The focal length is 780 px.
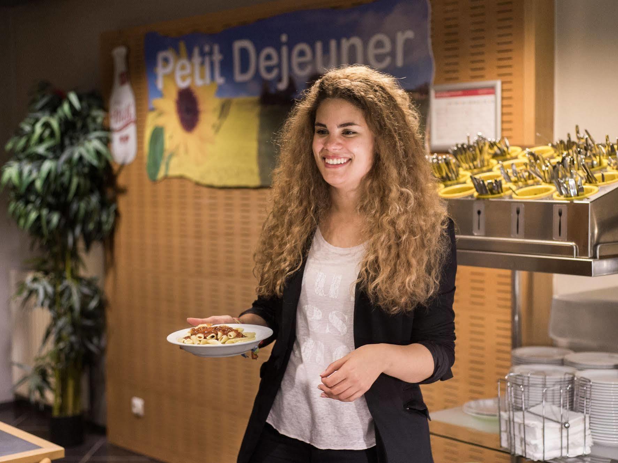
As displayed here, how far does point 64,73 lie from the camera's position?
5573 millimetres

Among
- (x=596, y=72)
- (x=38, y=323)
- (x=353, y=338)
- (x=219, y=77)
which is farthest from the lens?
(x=38, y=323)

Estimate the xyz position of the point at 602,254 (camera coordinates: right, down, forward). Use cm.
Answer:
(77, 6, 203)

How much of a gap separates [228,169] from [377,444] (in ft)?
9.16

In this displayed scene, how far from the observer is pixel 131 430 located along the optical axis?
199 inches

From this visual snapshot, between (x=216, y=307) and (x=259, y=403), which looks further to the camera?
(x=216, y=307)

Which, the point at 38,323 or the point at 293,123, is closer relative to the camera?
the point at 293,123

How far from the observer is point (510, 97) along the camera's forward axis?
3096 mm

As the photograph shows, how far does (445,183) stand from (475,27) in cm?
92

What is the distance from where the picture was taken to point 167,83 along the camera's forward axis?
463 centimetres

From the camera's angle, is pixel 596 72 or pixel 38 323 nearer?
pixel 596 72

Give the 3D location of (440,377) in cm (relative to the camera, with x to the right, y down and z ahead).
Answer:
(29, 33, 174)

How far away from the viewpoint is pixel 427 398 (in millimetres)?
3434

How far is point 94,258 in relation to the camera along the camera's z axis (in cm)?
535

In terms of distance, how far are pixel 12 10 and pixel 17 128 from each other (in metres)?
0.93

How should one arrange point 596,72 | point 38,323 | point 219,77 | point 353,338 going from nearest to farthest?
1. point 353,338
2. point 596,72
3. point 219,77
4. point 38,323

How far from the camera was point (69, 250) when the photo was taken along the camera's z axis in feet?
16.3

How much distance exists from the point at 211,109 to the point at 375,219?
2.77 meters

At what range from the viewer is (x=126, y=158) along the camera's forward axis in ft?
16.1

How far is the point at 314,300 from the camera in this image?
1.78 m

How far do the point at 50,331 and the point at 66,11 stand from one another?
2.25 metres

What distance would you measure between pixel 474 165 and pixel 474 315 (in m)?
0.85

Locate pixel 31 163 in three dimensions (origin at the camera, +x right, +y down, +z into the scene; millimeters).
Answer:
(-1725, -424, 4858)
